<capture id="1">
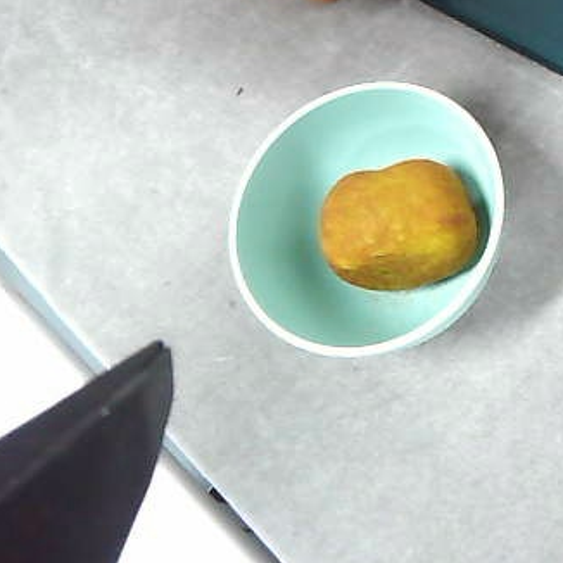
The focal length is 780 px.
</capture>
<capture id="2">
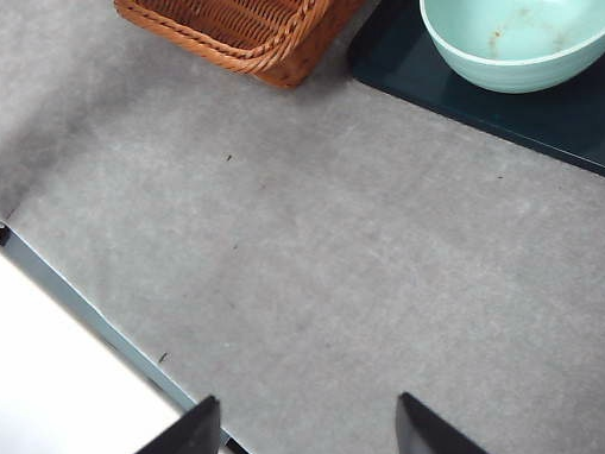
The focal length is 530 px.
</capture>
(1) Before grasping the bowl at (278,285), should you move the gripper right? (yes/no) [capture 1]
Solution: No
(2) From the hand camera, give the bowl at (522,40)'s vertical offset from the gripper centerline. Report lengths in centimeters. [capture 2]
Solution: Up by 9.3cm
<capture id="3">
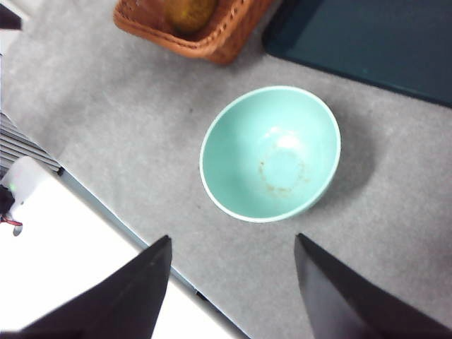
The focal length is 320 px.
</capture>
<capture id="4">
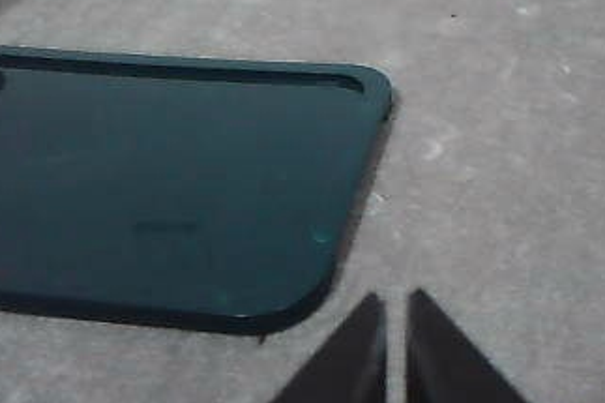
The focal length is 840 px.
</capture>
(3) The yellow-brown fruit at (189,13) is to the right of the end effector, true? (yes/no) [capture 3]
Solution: No
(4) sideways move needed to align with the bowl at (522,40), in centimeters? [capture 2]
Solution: Right by 14.2cm
